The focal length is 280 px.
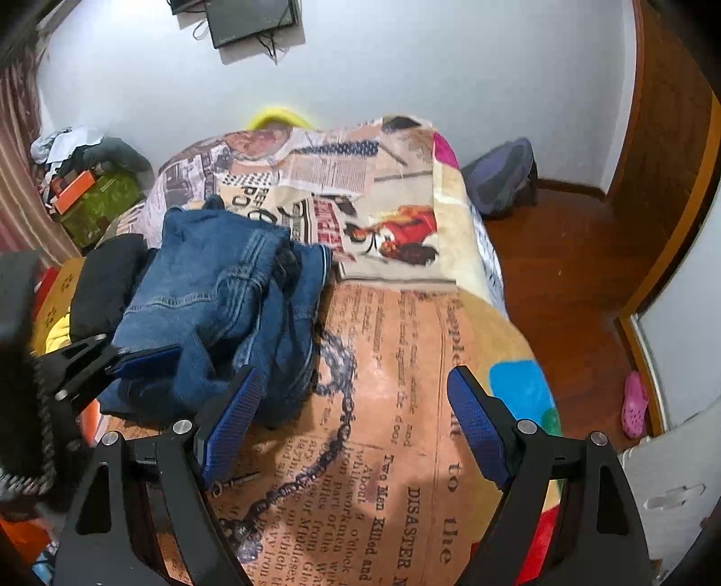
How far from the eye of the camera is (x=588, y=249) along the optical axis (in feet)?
3.30

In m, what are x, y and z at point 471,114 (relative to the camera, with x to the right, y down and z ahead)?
(0.599, -0.928, 1.085)

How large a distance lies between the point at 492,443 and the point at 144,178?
2.00 m

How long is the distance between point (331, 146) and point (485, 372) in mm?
547

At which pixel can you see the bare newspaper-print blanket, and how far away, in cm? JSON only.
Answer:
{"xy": [397, 451], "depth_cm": 17.3}

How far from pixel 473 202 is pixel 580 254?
1.976 feet

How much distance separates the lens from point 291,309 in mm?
228

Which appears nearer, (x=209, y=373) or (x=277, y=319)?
(x=209, y=373)

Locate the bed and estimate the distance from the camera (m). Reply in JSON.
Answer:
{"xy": [406, 361], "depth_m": 0.221}

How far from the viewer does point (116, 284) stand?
1.202 ft

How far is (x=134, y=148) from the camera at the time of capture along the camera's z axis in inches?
43.62

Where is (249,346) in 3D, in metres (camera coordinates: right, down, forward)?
(-0.071, 0.033, 0.182)

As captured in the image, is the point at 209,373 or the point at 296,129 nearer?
the point at 209,373

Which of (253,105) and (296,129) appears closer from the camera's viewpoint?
(296,129)

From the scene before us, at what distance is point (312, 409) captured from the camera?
0.653 ft

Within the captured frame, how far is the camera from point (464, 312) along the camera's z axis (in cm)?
27.0

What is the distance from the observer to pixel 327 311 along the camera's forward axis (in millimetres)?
253

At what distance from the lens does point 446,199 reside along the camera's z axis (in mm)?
531

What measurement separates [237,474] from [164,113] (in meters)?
1.69

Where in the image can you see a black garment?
(108,280)
